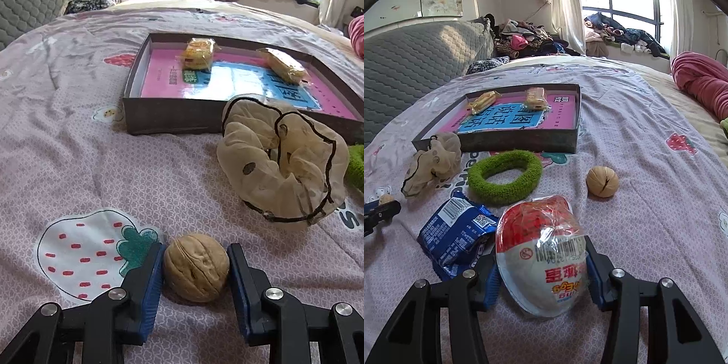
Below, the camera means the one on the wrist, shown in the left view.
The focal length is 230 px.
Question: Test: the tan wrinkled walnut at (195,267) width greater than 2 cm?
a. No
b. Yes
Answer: b

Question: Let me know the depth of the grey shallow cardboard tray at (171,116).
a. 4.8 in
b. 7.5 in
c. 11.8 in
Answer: b

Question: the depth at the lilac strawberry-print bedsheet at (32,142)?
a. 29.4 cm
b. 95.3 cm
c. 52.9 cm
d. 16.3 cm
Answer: d

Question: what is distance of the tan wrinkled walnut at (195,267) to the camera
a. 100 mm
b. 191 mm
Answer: a

